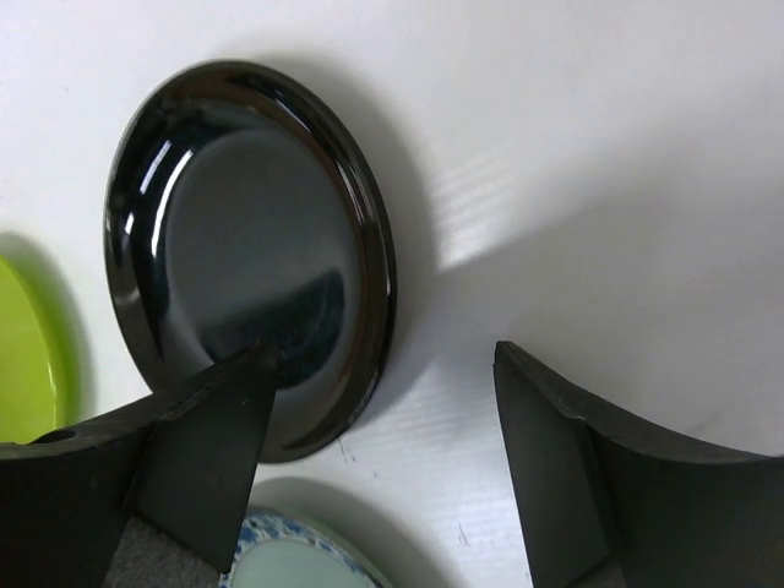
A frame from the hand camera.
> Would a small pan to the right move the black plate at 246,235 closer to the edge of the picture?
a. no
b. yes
b
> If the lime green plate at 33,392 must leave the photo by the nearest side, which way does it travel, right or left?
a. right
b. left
b
